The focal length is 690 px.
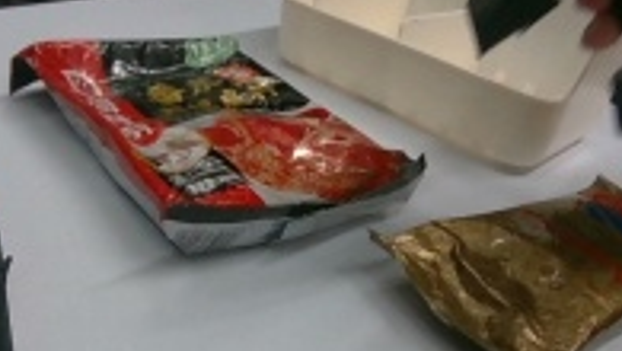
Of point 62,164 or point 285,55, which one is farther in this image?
point 285,55

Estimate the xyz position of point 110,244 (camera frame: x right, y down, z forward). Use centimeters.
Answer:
(-8.7, 3.0, 29.5)

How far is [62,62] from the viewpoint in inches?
14.99

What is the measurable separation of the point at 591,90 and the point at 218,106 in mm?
230

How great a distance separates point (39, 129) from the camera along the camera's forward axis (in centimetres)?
37.1

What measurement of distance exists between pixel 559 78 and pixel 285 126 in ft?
0.882

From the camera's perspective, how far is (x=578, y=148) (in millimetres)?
501

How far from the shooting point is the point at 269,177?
0.303 m

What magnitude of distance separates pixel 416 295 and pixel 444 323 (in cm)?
2.1

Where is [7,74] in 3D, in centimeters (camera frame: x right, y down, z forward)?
(-18.5, -6.1, 42.1)

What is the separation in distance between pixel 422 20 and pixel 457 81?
0.064 meters

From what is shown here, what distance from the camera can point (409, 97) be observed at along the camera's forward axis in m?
0.465

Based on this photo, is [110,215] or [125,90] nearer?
[110,215]

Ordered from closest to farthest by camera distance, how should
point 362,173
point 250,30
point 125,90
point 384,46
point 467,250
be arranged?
point 467,250 < point 362,173 < point 125,90 < point 384,46 < point 250,30

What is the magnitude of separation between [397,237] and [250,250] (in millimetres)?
66

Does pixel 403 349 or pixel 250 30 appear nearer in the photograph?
pixel 403 349

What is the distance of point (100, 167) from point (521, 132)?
246 millimetres

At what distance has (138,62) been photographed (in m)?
0.421

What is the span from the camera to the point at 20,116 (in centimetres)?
37.8

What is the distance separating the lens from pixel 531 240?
31.4 centimetres

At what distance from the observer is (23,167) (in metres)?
0.334

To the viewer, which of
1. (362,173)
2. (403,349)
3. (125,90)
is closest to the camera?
(403,349)

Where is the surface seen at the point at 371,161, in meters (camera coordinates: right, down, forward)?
(0.028, -0.006, 0.334)
